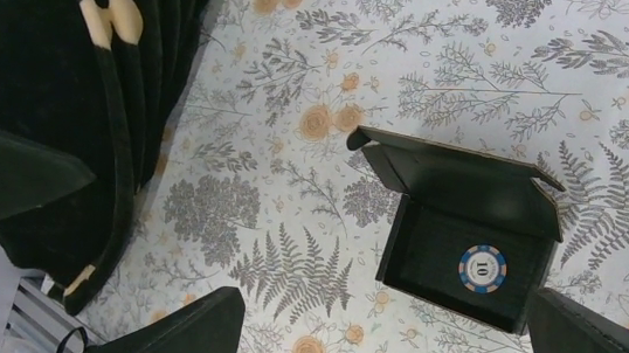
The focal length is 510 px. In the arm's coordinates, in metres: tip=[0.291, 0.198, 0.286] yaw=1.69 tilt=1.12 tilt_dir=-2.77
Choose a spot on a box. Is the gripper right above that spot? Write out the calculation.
Box: at (476, 229)
Going straight down, the gripper lands at: (556, 315)
Gap right in the image: about -0.061 m
Gap up in the image: about 0.072 m
Image right, in the arm's axes = (cos(yaw), sin(yaw)) = (cos(1.69), sin(1.69)) = (-0.119, 0.993)
Image up, in the arm's axes = (-sin(yaw), cos(yaw)) = (-0.993, -0.119)
Move = gap right * image right + gap up * image up = -0.061 * (-0.119, 0.993) + 0.072 * (-0.993, -0.119) = (-0.064, -0.069) m
Goal = tip + move = (0.291, 0.198) + (-0.064, -0.069) = (0.227, 0.129) m
Distance to move = sqrt((-0.064)^2 + (-0.069)^2) = 0.094 m
Lined up (within 0.02 m)? 0.094 >= 0.02, so no
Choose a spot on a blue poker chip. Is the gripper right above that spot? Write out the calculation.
Blue poker chip: at (483, 263)
Going straight down, the gripper lands at: (556, 315)
Gap right in the image: about -0.054 m
Gap up in the image: about 0.043 m
Image right, in the arm's axes = (cos(yaw), sin(yaw)) = (cos(1.69), sin(1.69)) = (-0.119, 0.993)
Image up, in the arm's axes = (-sin(yaw), cos(yaw)) = (-0.993, -0.119)
Move = gap right * image right + gap up * image up = -0.054 * (-0.119, 0.993) + 0.043 * (-0.993, -0.119) = (-0.036, -0.059) m
Goal = tip + move = (0.291, 0.198) + (-0.036, -0.059) = (0.255, 0.139) m
Distance to move = sqrt((-0.036)^2 + (-0.059)^2) = 0.069 m
Lined up (within 0.02 m)? 0.069 >= 0.02, so no
